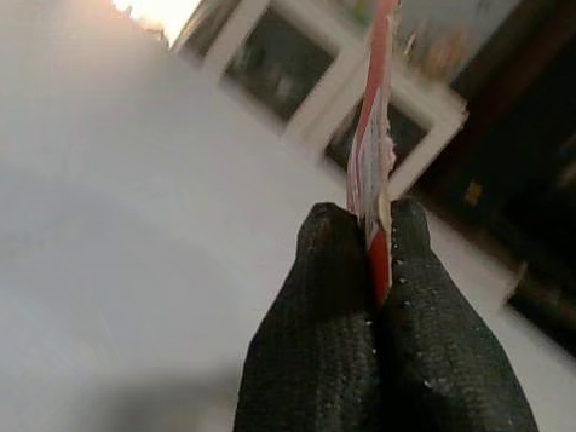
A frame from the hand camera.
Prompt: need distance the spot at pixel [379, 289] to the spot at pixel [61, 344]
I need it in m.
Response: 0.130

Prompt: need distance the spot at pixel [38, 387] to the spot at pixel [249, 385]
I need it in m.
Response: 0.110

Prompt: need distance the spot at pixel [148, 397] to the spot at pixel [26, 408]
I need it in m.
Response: 0.038

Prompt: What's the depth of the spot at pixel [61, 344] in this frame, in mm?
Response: 162

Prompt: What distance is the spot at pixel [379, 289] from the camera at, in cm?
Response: 6.7

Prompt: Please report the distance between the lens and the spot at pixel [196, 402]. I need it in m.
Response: 0.177

